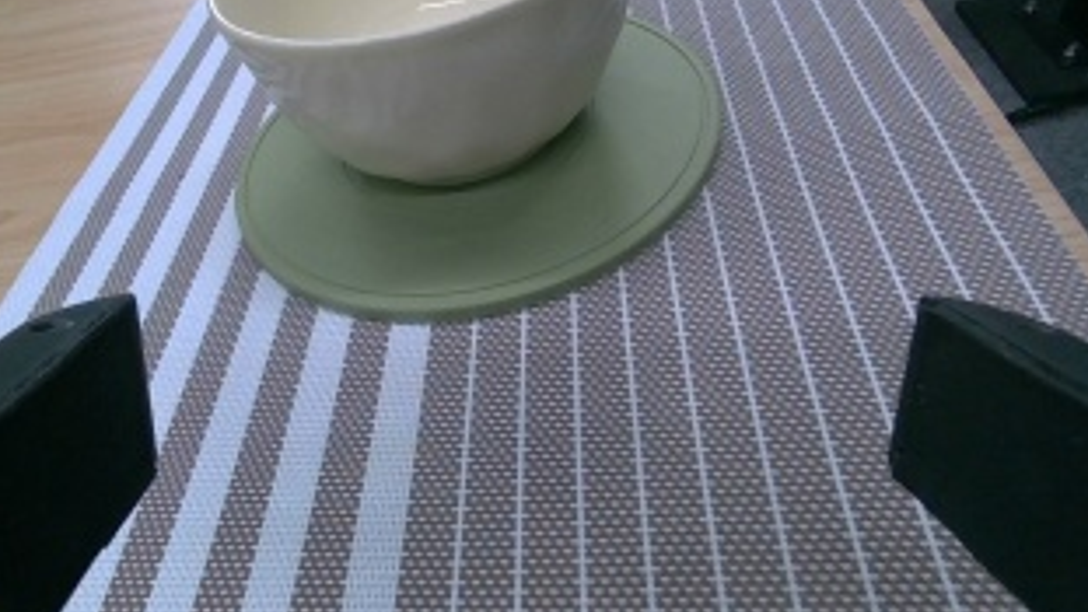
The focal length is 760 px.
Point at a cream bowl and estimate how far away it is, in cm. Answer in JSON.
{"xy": [418, 1], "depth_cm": 26.8}
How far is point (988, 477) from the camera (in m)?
0.077
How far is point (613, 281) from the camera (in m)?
0.199
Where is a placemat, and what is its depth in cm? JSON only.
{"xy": [557, 494], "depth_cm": 16.1}
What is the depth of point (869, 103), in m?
0.224
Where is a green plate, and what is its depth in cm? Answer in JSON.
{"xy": [393, 250], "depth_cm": 21.9}
